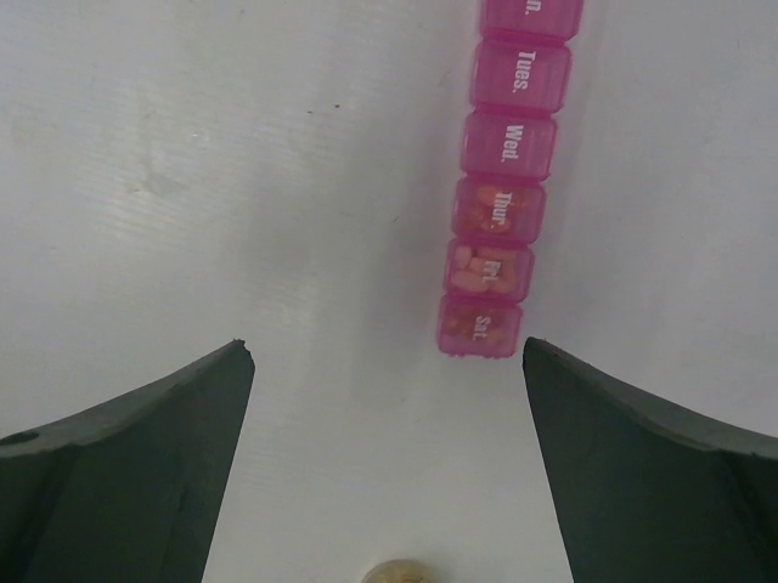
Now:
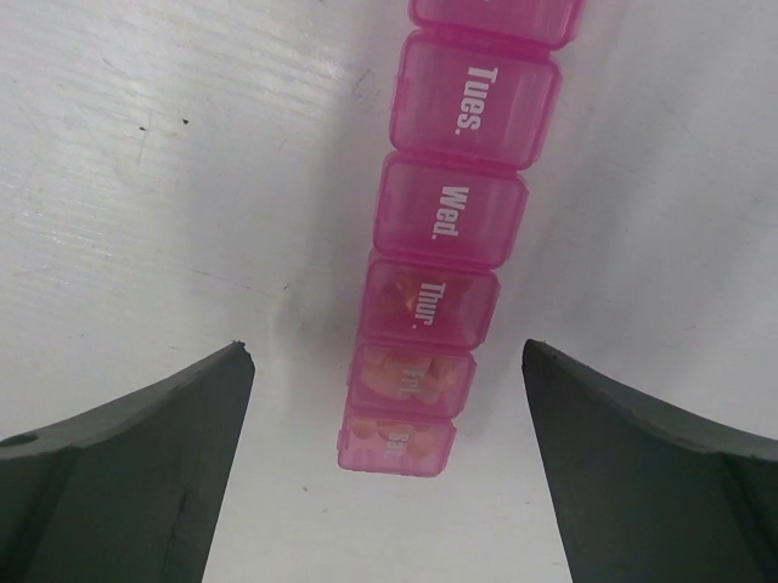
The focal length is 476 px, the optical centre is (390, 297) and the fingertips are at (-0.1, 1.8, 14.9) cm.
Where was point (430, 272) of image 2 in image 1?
[501, 186]
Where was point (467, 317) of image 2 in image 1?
[527, 219]
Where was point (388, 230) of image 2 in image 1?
[472, 156]
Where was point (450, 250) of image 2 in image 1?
[513, 169]
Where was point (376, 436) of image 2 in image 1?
[465, 321]
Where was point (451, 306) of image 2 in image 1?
[516, 211]
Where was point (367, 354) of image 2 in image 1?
[458, 253]
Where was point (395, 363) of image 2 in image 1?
[479, 259]
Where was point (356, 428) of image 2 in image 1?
[451, 316]
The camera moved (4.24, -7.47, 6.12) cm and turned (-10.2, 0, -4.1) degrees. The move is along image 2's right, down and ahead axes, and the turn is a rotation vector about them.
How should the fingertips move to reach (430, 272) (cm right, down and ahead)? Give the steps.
Match in image 1: (501, 186)
Lens distortion: small
Corrected for the turn = (501, 186) rotated by (10.2, 0, 4.1) degrees = (519, 101)
Parallax in y = 101 - 272 = -171 px
Pixels from centre = 101 - 297 = -196 px
Depth = (focal length * move down - pixels from centre * move ahead) / parallax = (476 * (-7.47) - (-196) * 6.12) / (-171) = (-3555.72 - (-1199.52)) / (-171) = -2356.2 / (-171) = 13.8 cm
Right of the camera = (x - centre x) * depth / focal length = (430 - 390) * 13.8 / 476 = 1.2 cm
Down from the camera = (y - centre y) * depth / focal length = (272 - 297) * 13.8 / 476 = -0.7 cm
Offset = (right, down, depth) - fingertips = (1.2, -0.7, 13.8) - (-0.1, 1.8, 14.9) = (1.3, -2.5, -1.1) cm
If I closed now, would that point be between the fingertips? no
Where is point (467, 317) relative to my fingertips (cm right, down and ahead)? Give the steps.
Match in image 1: (527, 219)
Lens distortion: small
Corrected for the turn = (527, 219) rotated by (10.2, 0, 4.1) degrees = (542, 139)
Parallax in y = 139 - 317 = -178 px
Pixels from centre = 139 - 297 = -158 px
Depth = (focal length * move down - pixels from centre * move ahead) / parallax = (476 * (-7.47) - (-158) * 6.12) / (-178) = (-3555.72 - (-966.96)) / (-178) = -2588.76 / (-178) = 14.5 cm
Right of the camera = (x - centre x) * depth / focal length = (467 - 390) * 14.5 / 476 = 2.3 cm
Down from the camera = (y - centre y) * depth / focal length = (317 - 297) * 14.5 / 476 = 0.6 cm
Offset = (right, down, depth) - fingertips = (2.3, 0.6, 14.5) - (-0.1, 1.8, 14.9) = (2.4, -1.2, -0.4) cm
If I closed now, would that point be between the fingertips? maybe
